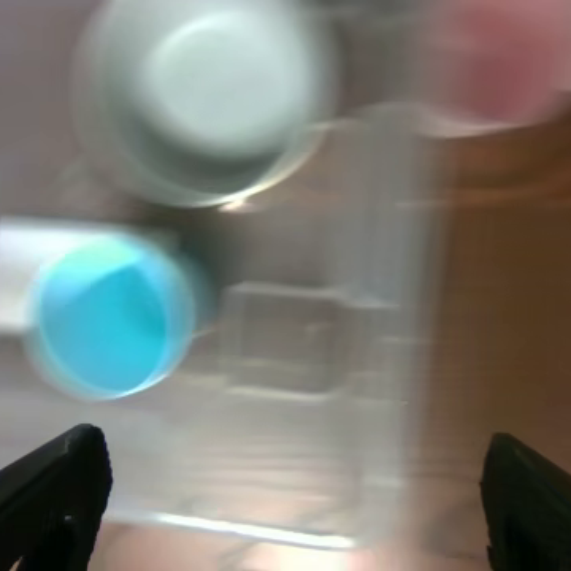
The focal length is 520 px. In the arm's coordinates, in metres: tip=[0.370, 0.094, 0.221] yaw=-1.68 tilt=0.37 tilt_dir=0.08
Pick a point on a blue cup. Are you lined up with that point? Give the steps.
Blue cup: pixel (108, 340)
Going straight down, the gripper lands at: (318, 315)
Error right in the image ≈ -0.112 m
Error up in the image ≈ -0.008 m
Image right, in the arm's axes = (cos(yaw), sin(yaw)) = (cos(-1.68), sin(-1.68)) = (-0.109, -0.994)
Image up, in the arm's axes = (-sin(yaw), cos(yaw)) = (0.994, -0.109)
Move = error right * image right + error up * image up = -0.112 * (-0.109, -0.994) + (-0.008) * (0.994, -0.109) = (0.004, 0.112) m
Goal = tip + move = (0.370, 0.094) + (0.004, 0.112) = (0.374, 0.206) m
Distance to move = sqrt(0.004^2 + 0.112^2) = 0.112 m
Lined up (within 0.02 m)? 0.112 >= 0.02, so no
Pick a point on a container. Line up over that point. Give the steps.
Container: pixel (259, 444)
Going straight down, the gripper lands at: (318, 315)
Error right in the image ≈ -0.038 m
Error up in the image ≈ -0.087 m
Image right, in the arm's axes = (cos(yaw), sin(yaw)) = (cos(-1.68), sin(-1.68)) = (-0.109, -0.994)
Image up, in the arm's axes = (-sin(yaw), cos(yaw)) = (0.994, -0.109)
Move = error right * image right + error up * image up = -0.038 * (-0.109, -0.994) + (-0.087) * (0.994, -0.109) = (-0.082, 0.047) m
Goal = tip + move = (0.370, 0.094) + (-0.082, 0.047) = (0.288, 0.141) m
Distance to move = sqrt((-0.082)^2 + 0.047^2) = 0.095 m
Lined up already (within 0.02 m)? 0.095 >= 0.02, so no
